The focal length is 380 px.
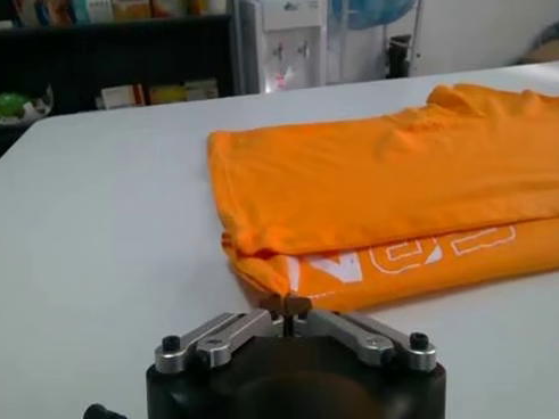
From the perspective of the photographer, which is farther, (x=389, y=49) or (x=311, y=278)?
(x=389, y=49)

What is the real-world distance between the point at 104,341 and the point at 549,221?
0.341 metres

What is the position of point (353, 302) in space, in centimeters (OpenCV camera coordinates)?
(4.8, 6.1, 24.7)

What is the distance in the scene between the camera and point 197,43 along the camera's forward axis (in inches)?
67.69

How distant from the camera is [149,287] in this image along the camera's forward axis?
260 mm

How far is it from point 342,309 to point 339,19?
1.640 m

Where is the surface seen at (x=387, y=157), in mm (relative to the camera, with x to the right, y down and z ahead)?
(117, -56, 411)

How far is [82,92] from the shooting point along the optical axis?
1.706 metres

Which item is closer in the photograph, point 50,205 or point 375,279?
point 375,279

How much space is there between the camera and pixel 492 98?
1.698 feet

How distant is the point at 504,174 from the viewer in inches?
14.64

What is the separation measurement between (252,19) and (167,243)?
136.8cm

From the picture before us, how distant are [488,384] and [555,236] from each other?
0.155m

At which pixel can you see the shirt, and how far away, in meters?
(410, 183), 0.365 meters

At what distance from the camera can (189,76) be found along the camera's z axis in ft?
5.844

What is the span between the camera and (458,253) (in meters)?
0.276

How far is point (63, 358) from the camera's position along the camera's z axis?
212 mm

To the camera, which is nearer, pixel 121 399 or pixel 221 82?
pixel 121 399
